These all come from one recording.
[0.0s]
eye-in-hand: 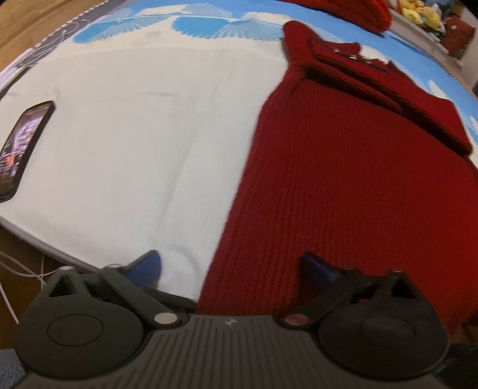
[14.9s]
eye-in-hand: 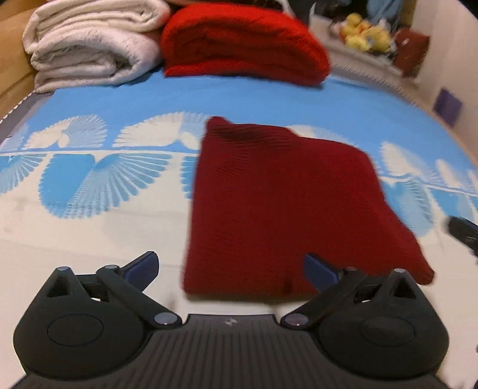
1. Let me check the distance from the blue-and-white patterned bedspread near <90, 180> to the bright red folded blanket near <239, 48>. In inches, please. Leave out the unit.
21.2
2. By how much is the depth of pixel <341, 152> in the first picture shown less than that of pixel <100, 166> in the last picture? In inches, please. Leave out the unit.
5.0
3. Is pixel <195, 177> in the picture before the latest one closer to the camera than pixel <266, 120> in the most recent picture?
yes
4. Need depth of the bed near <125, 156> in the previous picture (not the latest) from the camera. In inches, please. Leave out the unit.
7.4
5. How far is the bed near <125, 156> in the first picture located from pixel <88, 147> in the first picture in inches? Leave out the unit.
2.0
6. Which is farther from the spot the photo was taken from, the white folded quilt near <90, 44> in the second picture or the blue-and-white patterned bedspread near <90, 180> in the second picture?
white folded quilt
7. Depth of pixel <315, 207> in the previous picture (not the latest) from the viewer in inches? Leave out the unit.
6.9
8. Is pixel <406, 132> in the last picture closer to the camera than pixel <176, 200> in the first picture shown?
no
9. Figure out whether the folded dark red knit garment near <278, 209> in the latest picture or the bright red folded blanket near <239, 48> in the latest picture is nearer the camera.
folded dark red knit garment
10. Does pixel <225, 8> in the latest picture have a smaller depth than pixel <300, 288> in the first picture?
no
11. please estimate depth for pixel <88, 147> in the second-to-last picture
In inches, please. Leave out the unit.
7.5
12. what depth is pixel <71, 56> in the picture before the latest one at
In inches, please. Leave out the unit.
11.5
